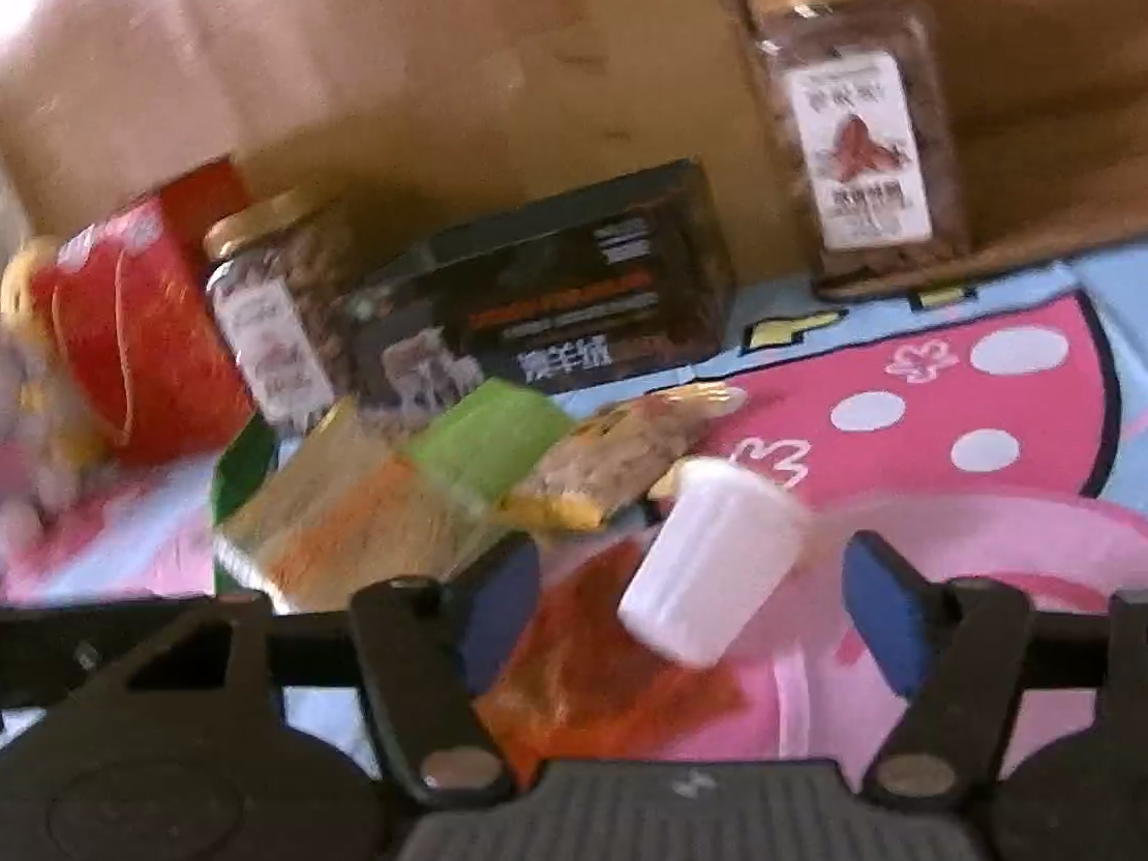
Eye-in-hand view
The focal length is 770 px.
Operator: If the white cup were put where the green packet at (491, 443) is and the green packet at (491, 443) where the white cup is, would the green packet at (491, 443) be moving away from the camera?
Robot: no
Operator: Which way would a fan aimed from the green packet at (491, 443) at the white cup push the air, right or left as seen by the camera?
Robot: right
Operator: If this photo were printed on clear film and viewed from the front, would the green packet at (491, 443) be on the right or left of the white cup?
Robot: left
